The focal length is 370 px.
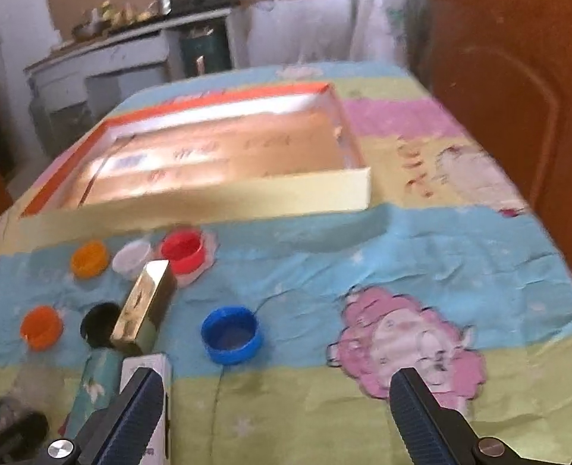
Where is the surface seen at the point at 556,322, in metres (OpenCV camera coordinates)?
(0.161, 0.048, 0.170)

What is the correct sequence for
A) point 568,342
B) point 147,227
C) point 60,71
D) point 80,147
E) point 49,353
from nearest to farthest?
point 568,342 < point 49,353 < point 147,227 < point 80,147 < point 60,71

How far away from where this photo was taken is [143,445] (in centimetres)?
8.6

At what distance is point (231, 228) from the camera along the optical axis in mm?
263

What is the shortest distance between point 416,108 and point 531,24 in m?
0.36

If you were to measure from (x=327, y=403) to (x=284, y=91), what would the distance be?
0.37 meters

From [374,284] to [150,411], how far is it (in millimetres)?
147

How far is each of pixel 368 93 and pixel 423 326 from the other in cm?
39.9

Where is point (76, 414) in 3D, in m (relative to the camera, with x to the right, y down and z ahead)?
(-0.106, 0.088, 0.146)

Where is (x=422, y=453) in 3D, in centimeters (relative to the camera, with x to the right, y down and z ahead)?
(3.6, 5.7, 7.9)

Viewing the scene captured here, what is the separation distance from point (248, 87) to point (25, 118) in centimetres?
262.8

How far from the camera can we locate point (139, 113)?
437 millimetres

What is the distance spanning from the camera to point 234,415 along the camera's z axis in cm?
15.3

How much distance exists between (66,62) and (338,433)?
6.906 feet

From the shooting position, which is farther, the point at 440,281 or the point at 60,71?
the point at 60,71

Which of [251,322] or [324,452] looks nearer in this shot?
[324,452]

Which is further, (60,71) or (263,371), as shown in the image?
(60,71)

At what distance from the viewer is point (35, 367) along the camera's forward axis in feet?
0.59

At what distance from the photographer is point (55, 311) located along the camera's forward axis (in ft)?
0.67

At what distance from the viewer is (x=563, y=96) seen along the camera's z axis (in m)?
0.45

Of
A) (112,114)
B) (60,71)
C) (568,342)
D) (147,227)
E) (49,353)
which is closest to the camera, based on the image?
(568,342)

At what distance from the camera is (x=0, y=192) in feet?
1.15

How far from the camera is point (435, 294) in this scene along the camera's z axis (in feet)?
0.65
